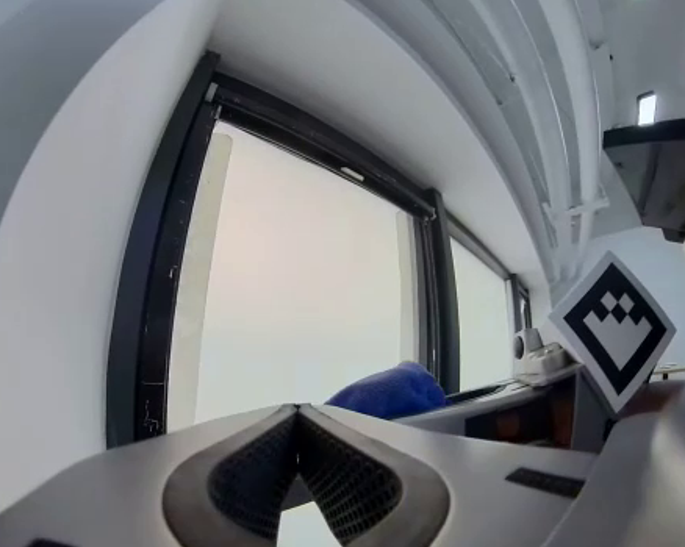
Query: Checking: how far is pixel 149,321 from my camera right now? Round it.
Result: 25 cm
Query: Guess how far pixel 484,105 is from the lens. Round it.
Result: 69 cm
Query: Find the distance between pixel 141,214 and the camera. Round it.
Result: 25 cm
